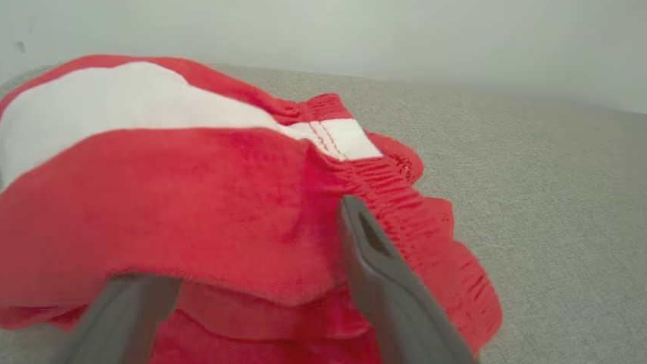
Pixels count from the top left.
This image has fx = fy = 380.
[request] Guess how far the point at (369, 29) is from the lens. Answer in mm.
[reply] 425 mm
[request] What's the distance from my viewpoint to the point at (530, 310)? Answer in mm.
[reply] 175 mm
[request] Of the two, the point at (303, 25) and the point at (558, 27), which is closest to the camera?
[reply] the point at (303, 25)
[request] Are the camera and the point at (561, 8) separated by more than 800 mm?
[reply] no
